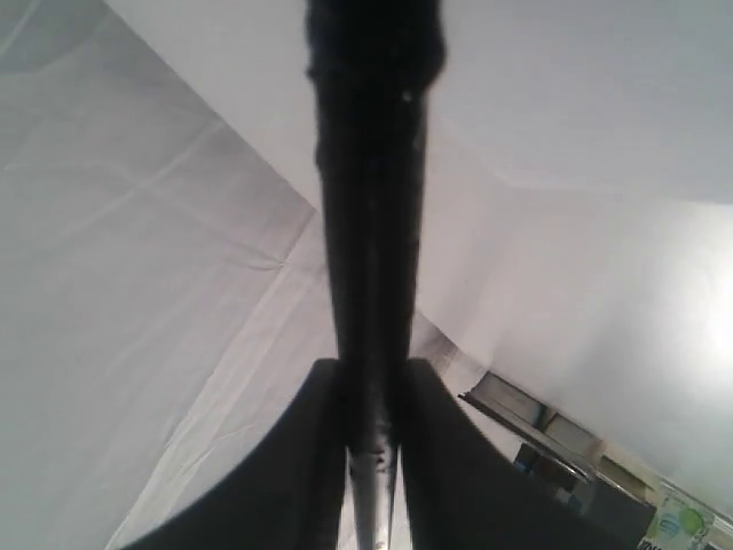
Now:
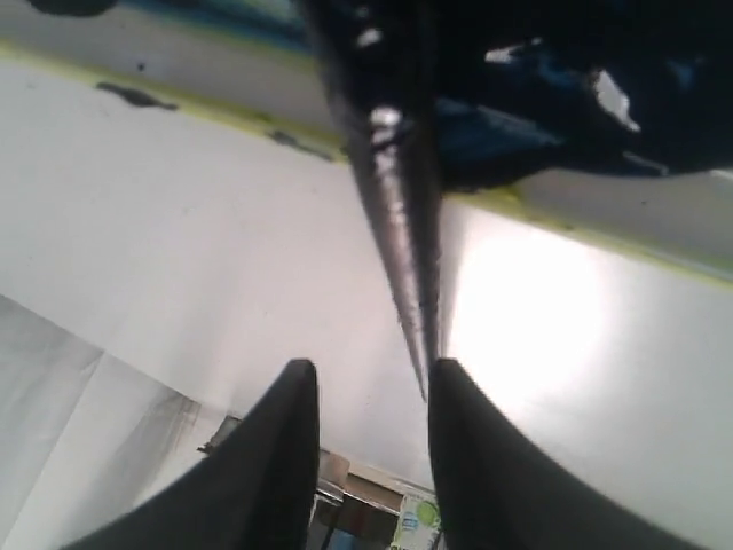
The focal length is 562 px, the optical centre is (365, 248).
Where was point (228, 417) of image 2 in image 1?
[489, 373]
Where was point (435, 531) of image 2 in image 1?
[696, 540]
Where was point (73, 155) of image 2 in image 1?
out of view
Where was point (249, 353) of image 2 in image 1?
[666, 402]
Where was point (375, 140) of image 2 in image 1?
moved
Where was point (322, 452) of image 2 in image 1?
[588, 434]
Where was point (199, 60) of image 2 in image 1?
out of view
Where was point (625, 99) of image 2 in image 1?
out of view
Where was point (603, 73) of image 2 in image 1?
out of view
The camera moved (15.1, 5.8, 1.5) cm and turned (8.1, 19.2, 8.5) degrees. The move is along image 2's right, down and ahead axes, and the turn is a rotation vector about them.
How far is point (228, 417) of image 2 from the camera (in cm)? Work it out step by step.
Match in image 1: (489, 373)
Lens distortion: small
Corrected for the turn = (489, 373) rotated by (-8.1, -19.2, -8.5) degrees = (323, 450)
Shift in x = 323 - 228 = 95 px
Pixels from centre = 323 - 365 = -42 px
Depth = (focal length * move right - pixels from centre * move ahead) / shift = (562 * 15.1 - (-42) * 1.5) / 95 = (8486.2 - (-63)) / 95 = 8549.2 / 95 = 90.0 cm
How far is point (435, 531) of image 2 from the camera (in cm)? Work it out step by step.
Match in image 1: (696, 540)
Lens distortion: small
Corrected for the turn = (696, 540) rotated by (-8.1, -19.2, -8.5) degrees = (533, 562)
Shift in x = 533 - 435 = 98 px
Pixels from centre = 533 - 365 = 168 px
Depth = (focal length * move right - pixels from centre * move ahead) / shift = (562 * 15.1 - 168 * 1.5) / 98 = (8486.2 - 252) / 98 = 8234.2 / 98 = 84.0 cm
